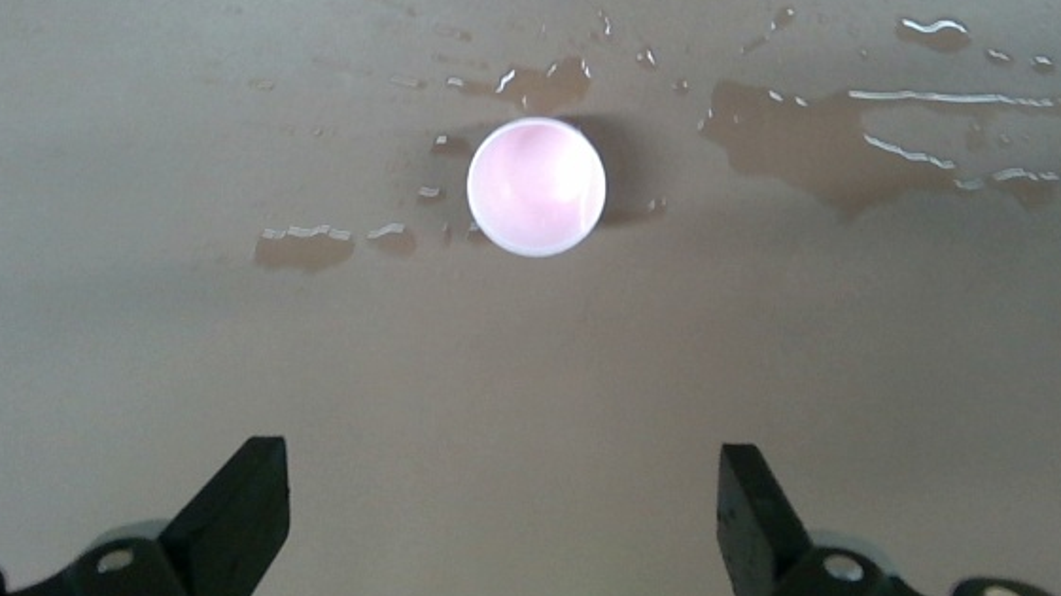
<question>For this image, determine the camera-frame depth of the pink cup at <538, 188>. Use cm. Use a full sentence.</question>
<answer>The estimated depth of the pink cup at <538, 188> from the camera is 43.3 centimeters.</answer>
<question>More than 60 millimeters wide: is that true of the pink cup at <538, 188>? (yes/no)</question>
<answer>yes</answer>
